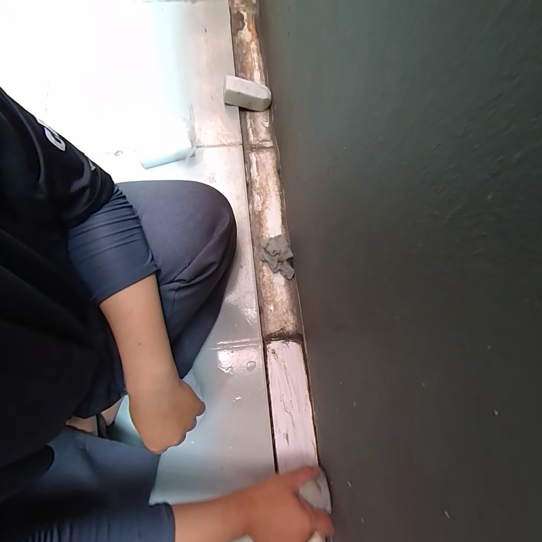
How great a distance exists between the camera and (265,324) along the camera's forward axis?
466 mm

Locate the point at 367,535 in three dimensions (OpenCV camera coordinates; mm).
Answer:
(123, 337, 323)

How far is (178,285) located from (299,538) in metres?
0.349

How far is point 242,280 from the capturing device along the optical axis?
1.517 ft

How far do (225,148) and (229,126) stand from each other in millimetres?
56

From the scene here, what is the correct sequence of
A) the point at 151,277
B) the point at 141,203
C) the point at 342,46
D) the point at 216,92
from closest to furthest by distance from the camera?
1. the point at 151,277
2. the point at 141,203
3. the point at 342,46
4. the point at 216,92

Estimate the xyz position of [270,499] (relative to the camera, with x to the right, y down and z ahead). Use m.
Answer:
(-0.001, 0.294, 0.327)

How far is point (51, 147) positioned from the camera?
0.225m

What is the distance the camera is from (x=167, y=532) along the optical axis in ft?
0.870

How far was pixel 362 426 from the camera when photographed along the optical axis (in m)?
0.405

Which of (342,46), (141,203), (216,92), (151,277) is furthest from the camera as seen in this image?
(216,92)

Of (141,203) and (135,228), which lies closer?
(135,228)

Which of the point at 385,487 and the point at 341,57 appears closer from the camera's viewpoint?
the point at 385,487

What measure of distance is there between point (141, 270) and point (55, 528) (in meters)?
0.246

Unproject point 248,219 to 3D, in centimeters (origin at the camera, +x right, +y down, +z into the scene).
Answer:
(-4.5, -10.2, 49.9)

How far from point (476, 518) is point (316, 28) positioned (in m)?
0.680

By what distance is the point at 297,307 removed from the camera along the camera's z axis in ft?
1.550

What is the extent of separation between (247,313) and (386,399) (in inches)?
10.55

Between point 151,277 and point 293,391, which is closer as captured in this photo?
point 151,277

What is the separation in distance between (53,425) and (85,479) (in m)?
0.143

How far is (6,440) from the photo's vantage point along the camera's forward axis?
0.673 feet

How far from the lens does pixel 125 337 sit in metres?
0.270

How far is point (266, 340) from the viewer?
46.1 centimetres
